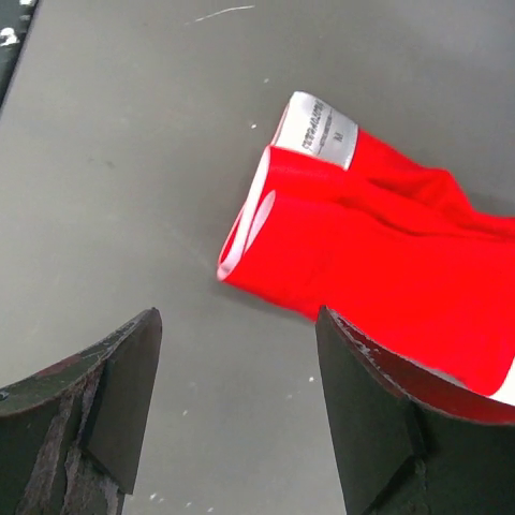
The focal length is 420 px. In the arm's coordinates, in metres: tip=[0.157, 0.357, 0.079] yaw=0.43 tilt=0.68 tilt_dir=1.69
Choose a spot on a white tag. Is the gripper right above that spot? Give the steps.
White tag: pixel (314, 129)
Where the gripper would land: (207, 271)
Gap right in the picture ≈ 0.047 m
Gap up in the picture ≈ 0.069 m
Picture right, in the arm's axes = (cos(yaw), sin(yaw)) = (cos(0.43), sin(0.43)) = (0.909, 0.417)
Picture up, in the arm's axes = (-sin(yaw), cos(yaw)) = (-0.417, 0.909)
Move = gap right × picture right + gap up × picture up = 0.047 × (0.909, 0.417) + 0.069 × (-0.417, 0.909) = (0.014, 0.082) m
Target = tip + move = (0.157, 0.357) + (0.014, 0.082) = (0.171, 0.439) m
Length of the move = √(0.014² + 0.082²) = 0.083 m
Lined up (within 0.02 m)? 0.083 ≥ 0.02, so no
